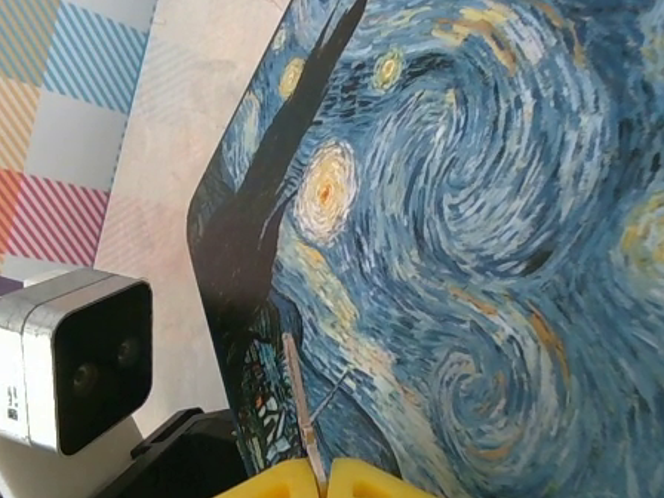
Operator: How far from the camera would you say pixel [65, 248] is in millimetres?
Robot: 628
Operator: If you measured straight from pixel [92, 492] to pixel [151, 157] with a ruler, what would you get in millimetres?
Robot: 358
Operator: the depth at pixel [212, 368] in millimetres?
Robot: 327
Operator: Need depth of pixel [151, 157] from the camera. In millimetres, please.
Robot: 486
